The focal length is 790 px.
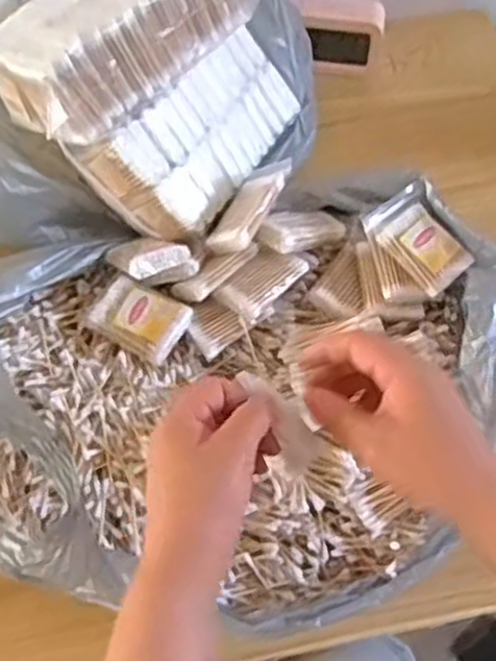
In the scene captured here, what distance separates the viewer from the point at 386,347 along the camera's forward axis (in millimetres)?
437

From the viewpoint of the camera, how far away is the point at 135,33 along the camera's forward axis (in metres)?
0.646

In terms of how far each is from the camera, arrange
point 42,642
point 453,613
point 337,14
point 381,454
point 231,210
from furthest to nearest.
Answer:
point 337,14, point 231,210, point 42,642, point 453,613, point 381,454

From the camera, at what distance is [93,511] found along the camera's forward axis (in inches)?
23.93

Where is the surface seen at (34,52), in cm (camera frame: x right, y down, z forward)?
(-16.2, -21.0, 62.4)

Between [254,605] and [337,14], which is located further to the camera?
[337,14]

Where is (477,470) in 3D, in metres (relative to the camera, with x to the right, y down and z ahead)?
(0.121, 0.074, 0.406)

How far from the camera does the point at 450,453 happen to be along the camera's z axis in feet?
1.346

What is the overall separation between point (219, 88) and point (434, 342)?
0.299 m

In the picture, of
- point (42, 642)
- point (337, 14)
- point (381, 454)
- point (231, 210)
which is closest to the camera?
point (381, 454)

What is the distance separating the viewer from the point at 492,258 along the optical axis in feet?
2.181

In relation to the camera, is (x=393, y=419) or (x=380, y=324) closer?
(x=393, y=419)

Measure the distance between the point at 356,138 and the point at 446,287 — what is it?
0.407 meters

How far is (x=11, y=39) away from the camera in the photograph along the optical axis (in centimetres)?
64.9

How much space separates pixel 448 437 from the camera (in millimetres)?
411

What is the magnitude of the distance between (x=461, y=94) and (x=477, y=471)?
2.393 ft

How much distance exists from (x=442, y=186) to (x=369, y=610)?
2.010 feet

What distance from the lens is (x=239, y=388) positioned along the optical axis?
1.485 feet

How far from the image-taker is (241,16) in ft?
2.355

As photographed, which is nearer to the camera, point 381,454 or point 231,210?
point 381,454

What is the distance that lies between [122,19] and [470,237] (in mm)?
331

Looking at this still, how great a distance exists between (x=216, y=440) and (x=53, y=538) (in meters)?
0.159

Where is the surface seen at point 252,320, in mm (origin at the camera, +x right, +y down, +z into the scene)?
(5, -7, 676)
